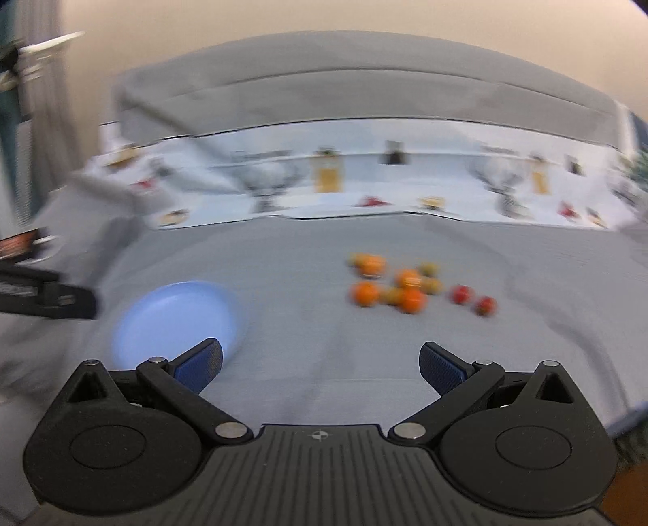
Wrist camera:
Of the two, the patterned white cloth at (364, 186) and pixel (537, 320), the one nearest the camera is pixel (537, 320).
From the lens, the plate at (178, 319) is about 42.2 cm away.
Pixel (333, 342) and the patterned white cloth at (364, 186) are 45.9 cm apart.
